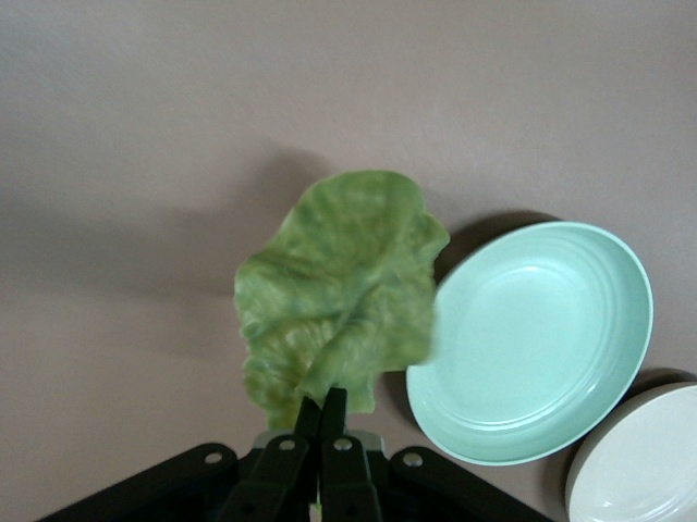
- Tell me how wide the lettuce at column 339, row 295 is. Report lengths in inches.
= 3.2
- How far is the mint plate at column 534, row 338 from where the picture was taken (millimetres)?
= 313
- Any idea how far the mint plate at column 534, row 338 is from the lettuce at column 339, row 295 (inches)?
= 8.4
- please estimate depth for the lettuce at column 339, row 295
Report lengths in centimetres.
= 15.9
